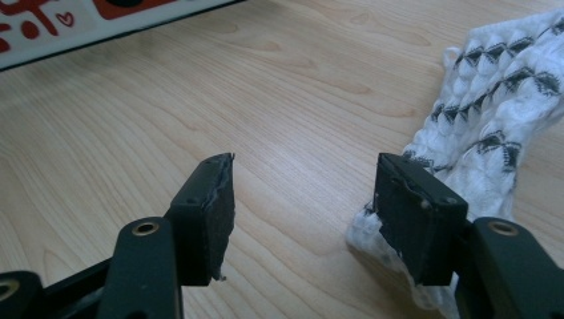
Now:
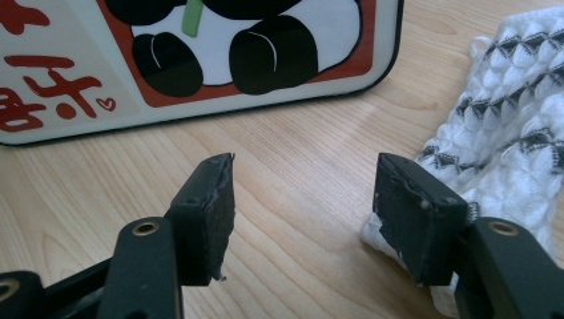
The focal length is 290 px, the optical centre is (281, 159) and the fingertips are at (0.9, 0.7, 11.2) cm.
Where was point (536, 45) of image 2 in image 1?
[497, 55]
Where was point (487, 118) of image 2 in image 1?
[457, 124]
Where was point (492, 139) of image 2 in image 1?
[461, 143]
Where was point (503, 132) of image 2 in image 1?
[469, 135]
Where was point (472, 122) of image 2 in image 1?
[445, 128]
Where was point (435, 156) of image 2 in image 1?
[412, 160]
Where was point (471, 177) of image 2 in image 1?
[443, 178]
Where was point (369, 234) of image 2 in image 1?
[354, 237]
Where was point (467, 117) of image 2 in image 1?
[440, 123]
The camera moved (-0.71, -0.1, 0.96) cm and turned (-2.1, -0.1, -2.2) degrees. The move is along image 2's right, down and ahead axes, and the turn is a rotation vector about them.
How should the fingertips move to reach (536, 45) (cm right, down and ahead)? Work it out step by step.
Same point in image 1: (497, 55)
Lens distortion: small
Without the rotation = (497, 55) rotated by (2.1, 0.1, 2.2) degrees = (505, 51)
Shift in x = 505 - 536 = -31 px
Pixels from centre = 505 - 281 = 224 px
Depth = (focal length · move right - pixels from centre · move ahead) / shift = (290 · (-0.71) - 224 · 0.96) / (-31) = (-205.9 - 215.04) / (-31) = -420.94 / (-31) = 13.6 cm
Right of the camera ≈ 12.1 cm
Down from the camera ≈ -5.4 cm
From the fingertips = (right, down, depth) - fingertips = (12.1, -5.4, 13.6) - (0.9, 0.7, 11.2) = (11.2, -6.1, 2.4) cm
Is that point where the fingertips would close? no
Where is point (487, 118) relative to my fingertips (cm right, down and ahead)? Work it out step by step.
Same point in image 1: (457, 124)
Lens distortion: small
Without the rotation = (457, 124) rotated by (2.1, 0.1, 2.2) degrees = (460, 120)
Shift in x = 460 - 487 = -27 px
Pixels from centre = 460 - 281 = 179 px
Depth = (focal length · move right - pixels from centre · move ahead) / shift = (290 · (-0.71) - 179 · 0.96) / (-27) = (-205.9 - 171.84) / (-27) = -377.74 / (-27) = 14.0 cm
Right of the camera ≈ 10.1 cm
Down from the camera ≈ -2.0 cm
From the fingertips = (right, down, depth) - fingertips = (10.1, -2.0, 14.0) - (0.9, 0.7, 11.2) = (9.2, -2.7, 2.8) cm
Is that point where the fingertips would close? no
